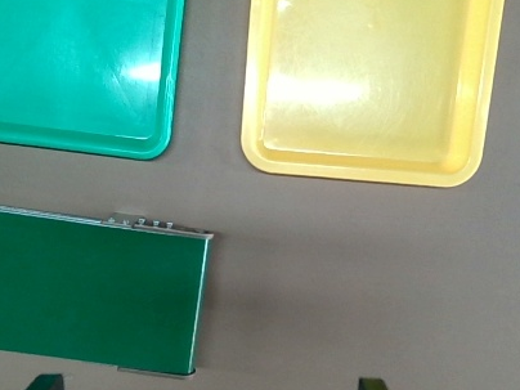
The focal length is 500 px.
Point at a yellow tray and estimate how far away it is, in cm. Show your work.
Position in the image: (375, 40)
Edge pixels: (248, 26), (497, 44)
Size in pixels = √((497 - 248)² + (44 - 26)²) = 250 px
Physical size ≈ 26.6 cm
Depth = focal length × physical size / size in pixels = 500 × 26.6 / 250 = 53.2 cm
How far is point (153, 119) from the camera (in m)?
0.562
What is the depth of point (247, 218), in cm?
57.9
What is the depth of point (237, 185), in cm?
57.4
